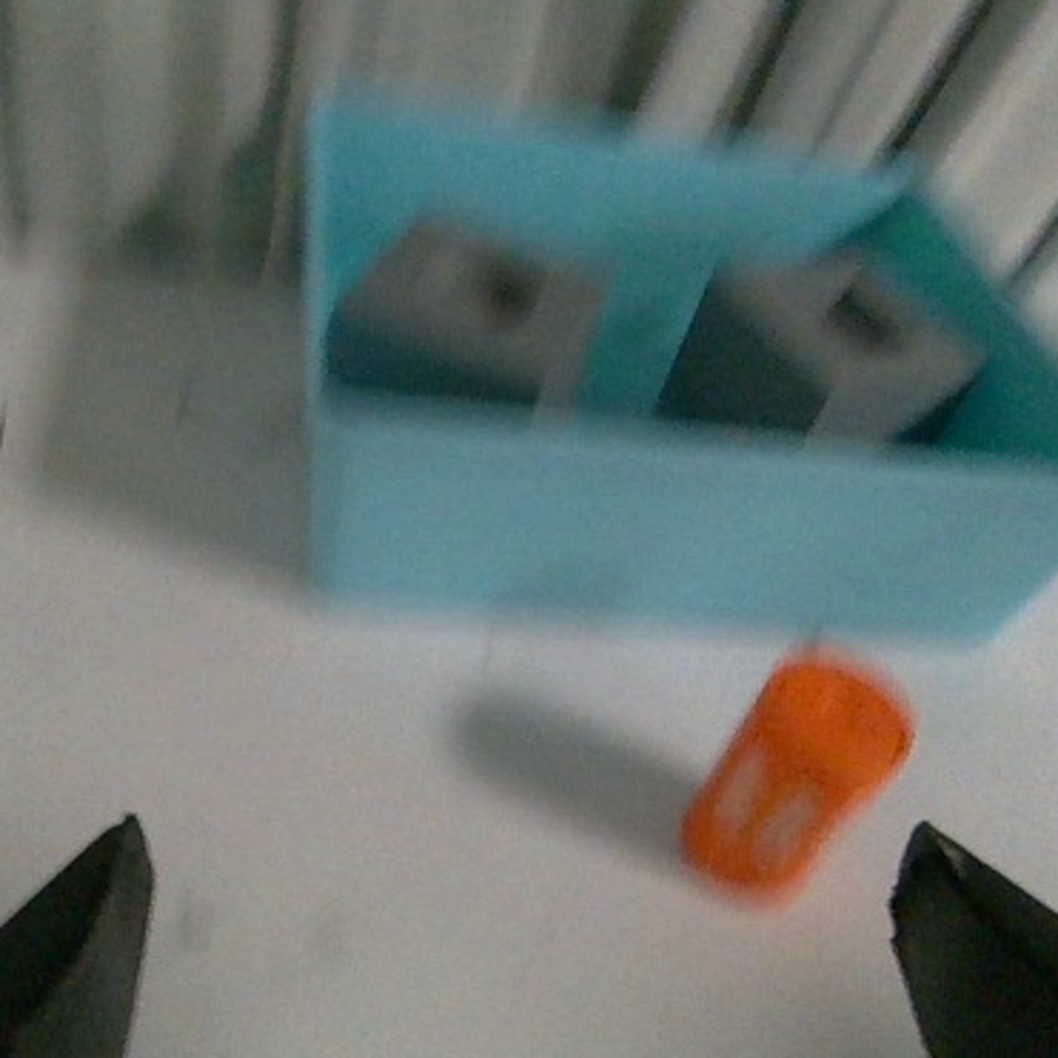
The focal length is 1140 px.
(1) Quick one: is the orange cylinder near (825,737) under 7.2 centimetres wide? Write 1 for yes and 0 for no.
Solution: 1
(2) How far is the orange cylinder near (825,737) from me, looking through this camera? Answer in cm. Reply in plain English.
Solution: Its depth is about 31.9 centimetres.
